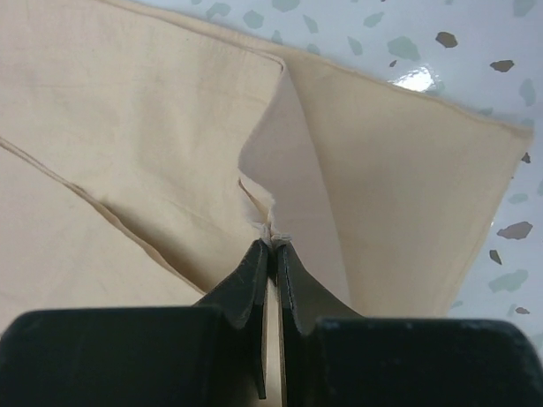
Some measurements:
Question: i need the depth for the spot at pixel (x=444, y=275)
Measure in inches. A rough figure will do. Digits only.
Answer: 10

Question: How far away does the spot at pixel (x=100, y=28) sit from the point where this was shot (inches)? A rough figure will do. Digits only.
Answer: 11

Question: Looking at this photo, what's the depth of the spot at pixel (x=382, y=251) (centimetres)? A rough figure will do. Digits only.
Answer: 26

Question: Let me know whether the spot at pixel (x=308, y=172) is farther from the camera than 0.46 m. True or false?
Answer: False

